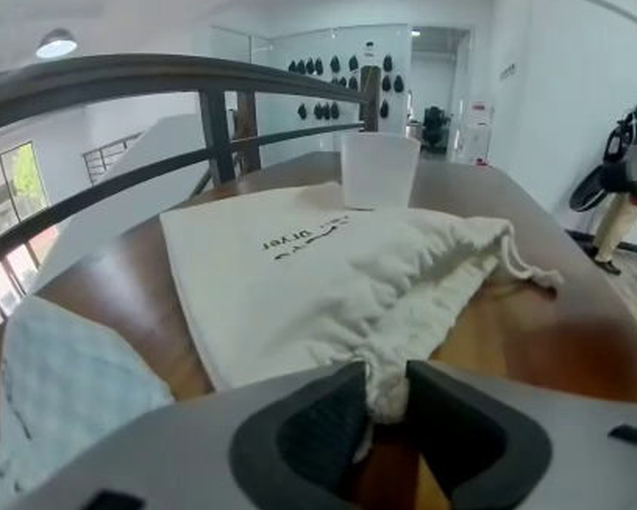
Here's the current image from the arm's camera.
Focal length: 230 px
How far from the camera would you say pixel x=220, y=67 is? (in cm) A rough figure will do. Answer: 51
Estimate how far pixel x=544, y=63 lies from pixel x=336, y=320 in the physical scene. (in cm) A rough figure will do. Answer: 228
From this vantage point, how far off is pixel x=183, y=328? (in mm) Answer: 158
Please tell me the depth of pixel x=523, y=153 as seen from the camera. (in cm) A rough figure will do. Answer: 130
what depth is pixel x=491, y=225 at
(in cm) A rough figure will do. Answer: 16
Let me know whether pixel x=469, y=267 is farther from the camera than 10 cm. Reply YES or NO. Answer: YES
